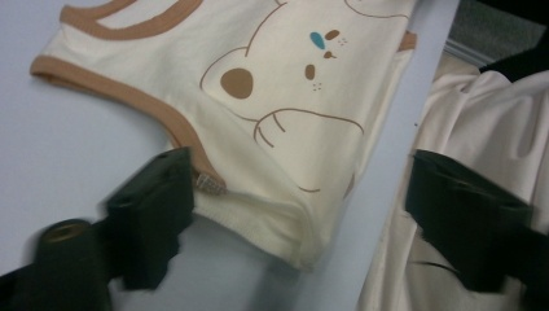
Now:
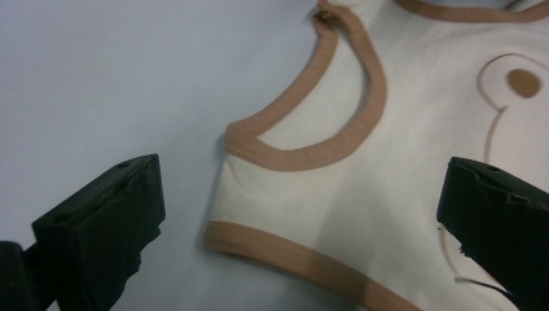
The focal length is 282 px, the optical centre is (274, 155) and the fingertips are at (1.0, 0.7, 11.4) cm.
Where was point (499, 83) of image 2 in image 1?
out of view
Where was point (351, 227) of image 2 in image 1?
[146, 71]
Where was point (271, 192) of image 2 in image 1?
[94, 50]
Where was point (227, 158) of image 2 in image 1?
[62, 27]
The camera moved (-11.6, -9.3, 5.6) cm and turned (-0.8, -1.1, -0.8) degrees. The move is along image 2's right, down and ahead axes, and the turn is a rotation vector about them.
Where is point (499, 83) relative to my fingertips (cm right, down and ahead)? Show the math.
Same point in image 1: out of view, so can't triangulate
Depth ≈ 17.7 cm
Right of the camera ≈ 14.3 cm
Down from the camera ≈ -4.6 cm
Offset = (right, down, depth) − fingertips = (14.3, -4.6, 17.7) − (1.0, 0.7, 11.4) = (13.3, -5.3, 6.3) cm
Between the fingers? no
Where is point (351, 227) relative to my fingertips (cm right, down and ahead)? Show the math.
Same point in image 1: (146, 71)
Lens distortion: small
Without the rotation = (146, 71) rotated by (0.8, 1.1, 0.8) degrees = (153, 66)
Parallax in x = 153 − 351 = -198 px
Pixels from centre = 153 − 274 = -121 px
Depth = (focal length × move right − pixels from centre × move ahead) ÷ parallax = (282 × (-11.6) − (-121) × 5.6) ÷ (-198) = (-3271.2 − (-677.6)) ÷ (-198) = -2593.6 ÷ (-198) = 13.1 cm
Right of the camera = (x − centre x) × depth ÷ focal length = (351 − 274) × 13.1 ÷ 282 = 3.6 cm
Down from the camera = (y − centre y) × depth ÷ focal length = (227 − 155) × 13.1 ÷ 282 = 3.3 cm
Offset = (right, down, depth) − fingertips = (3.6, 3.3, 13.1) − (1.0, 0.7, 11.4) = (2.6, 2.6, 1.7) cm
Between the fingers? no
